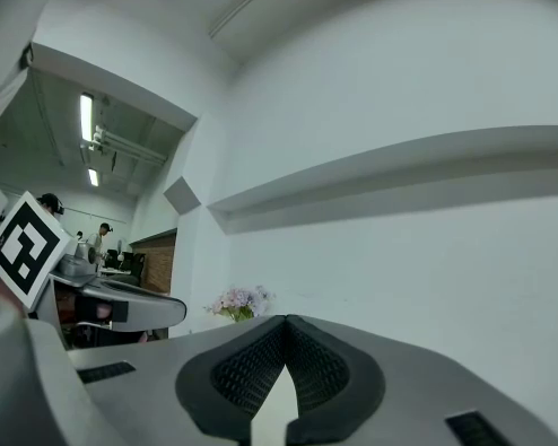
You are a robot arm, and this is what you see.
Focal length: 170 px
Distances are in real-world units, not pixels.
Prompt: Between pixel (407, 261) and pixel (267, 278), how far is it? Answer in a sentence.
Response: Measured in 3D, the distance from pixel (267, 278) to pixel (407, 261) is 23.6 inches.

Prompt: Estimate the camera's range to pixel (407, 261). Tell me briefly.
Response: The distance from the camera to pixel (407, 261) is 18.0 inches.

Prompt: what is distance of pixel (267, 278) to the camera
Tell me briefly.
Response: The z-distance from the camera to pixel (267, 278) is 31.5 inches.

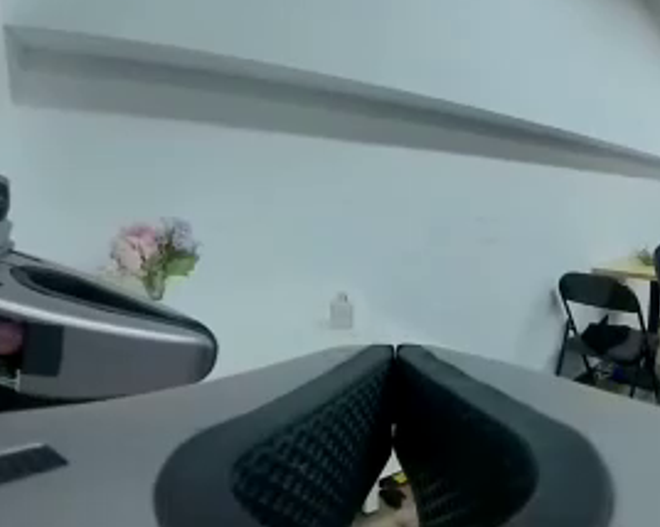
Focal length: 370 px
Prompt: Between pixel (220, 200) and pixel (328, 210), how far is it? Answer in a sentence.
Response: Measured in 3D, the distance from pixel (328, 210) to pixel (220, 200) is 13.5 inches.

Prompt: Estimate the camera's range to pixel (220, 200). Tell me briefly.
Response: The distance from the camera to pixel (220, 200) is 42.0 inches.

Prompt: what is distance of pixel (328, 210) to the camera
Tell me briefly.
Response: The z-distance from the camera to pixel (328, 210) is 47.5 inches.

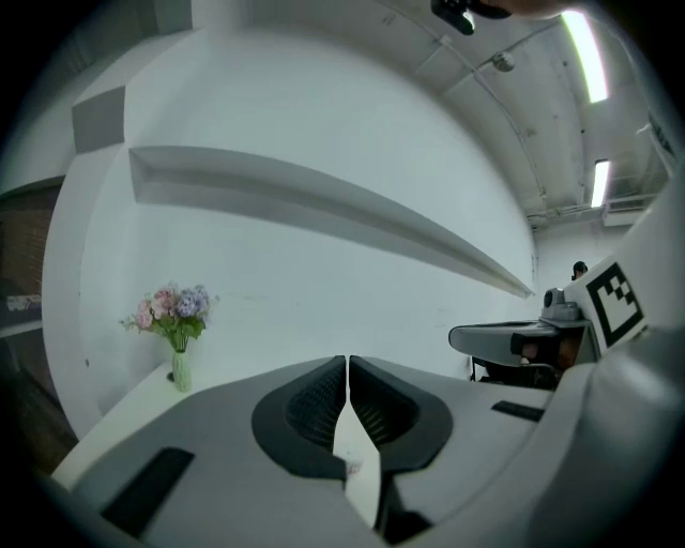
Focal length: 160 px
Prompt: Between pixel (308, 169) and pixel (336, 167), how far is it? Answer in a sentence.
Response: Measured in 3D, the distance from pixel (336, 167) to pixel (308, 169) is 4.0 inches.

Prompt: Estimate the camera's range to pixel (336, 167). Tell me briefly.
Response: The distance from the camera to pixel (336, 167) is 20.2 inches.

Prompt: what is distance of pixel (230, 154) to the camera
Tell me briefly.
Response: The z-distance from the camera to pixel (230, 154) is 15.5 inches.

